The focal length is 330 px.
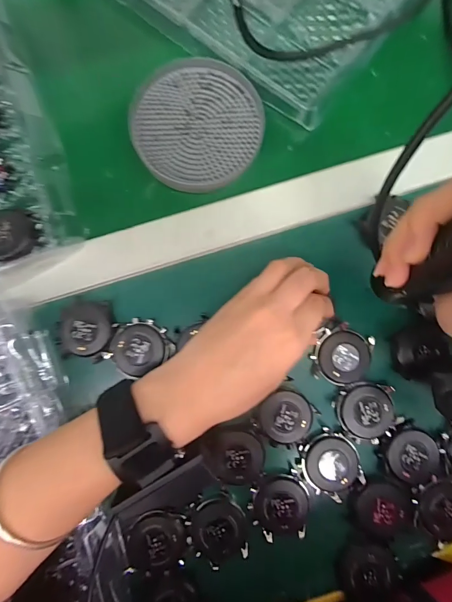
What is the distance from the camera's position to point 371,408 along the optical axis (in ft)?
0.889

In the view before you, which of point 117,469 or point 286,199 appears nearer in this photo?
point 117,469

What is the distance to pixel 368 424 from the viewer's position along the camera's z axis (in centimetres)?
26.9

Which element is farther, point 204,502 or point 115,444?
point 204,502

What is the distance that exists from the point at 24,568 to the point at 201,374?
152mm

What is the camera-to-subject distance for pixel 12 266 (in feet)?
0.837

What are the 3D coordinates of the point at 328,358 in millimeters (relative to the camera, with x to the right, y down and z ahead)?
(84, 47, 274)

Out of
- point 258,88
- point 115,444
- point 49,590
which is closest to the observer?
point 115,444

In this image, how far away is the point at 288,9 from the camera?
12.08 inches

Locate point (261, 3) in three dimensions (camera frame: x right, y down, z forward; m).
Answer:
(0.032, -0.269, 0.301)

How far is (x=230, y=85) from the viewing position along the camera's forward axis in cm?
30.2

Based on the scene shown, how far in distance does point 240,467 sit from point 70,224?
24.4 centimetres

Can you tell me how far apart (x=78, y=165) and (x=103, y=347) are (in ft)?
0.527

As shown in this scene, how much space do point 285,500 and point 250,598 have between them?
3.63 inches

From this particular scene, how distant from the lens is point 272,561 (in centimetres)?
28.9

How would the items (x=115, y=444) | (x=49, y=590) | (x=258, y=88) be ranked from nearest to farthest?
(x=115, y=444)
(x=49, y=590)
(x=258, y=88)

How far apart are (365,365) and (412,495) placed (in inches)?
4.28

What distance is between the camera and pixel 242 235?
0.293 metres

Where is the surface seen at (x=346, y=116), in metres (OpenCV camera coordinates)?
(0.110, -0.169, 0.306)

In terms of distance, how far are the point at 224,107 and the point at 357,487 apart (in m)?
0.345

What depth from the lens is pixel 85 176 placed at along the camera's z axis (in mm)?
294

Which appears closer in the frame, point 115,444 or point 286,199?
point 115,444

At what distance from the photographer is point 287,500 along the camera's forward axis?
0.869 feet
